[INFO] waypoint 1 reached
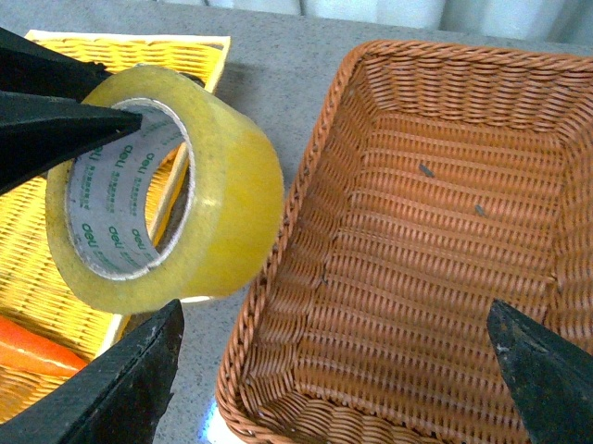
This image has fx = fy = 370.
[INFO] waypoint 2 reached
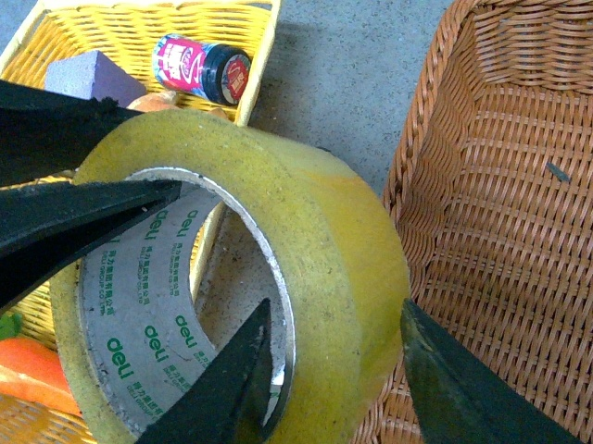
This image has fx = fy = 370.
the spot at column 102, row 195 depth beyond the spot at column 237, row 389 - 1.1 inches
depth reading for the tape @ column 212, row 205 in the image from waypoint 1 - 5.6 inches
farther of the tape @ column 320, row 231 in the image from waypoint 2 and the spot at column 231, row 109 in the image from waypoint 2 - The spot at column 231, row 109 in the image from waypoint 2
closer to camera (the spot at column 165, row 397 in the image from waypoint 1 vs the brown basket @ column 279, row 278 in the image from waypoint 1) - The spot at column 165, row 397 in the image from waypoint 1
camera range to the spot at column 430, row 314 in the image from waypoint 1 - 11.1 inches
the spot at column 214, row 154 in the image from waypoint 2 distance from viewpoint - 3.5 inches
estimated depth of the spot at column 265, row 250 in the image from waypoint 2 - 3.3 inches
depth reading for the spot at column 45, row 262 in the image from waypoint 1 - 14.9 inches
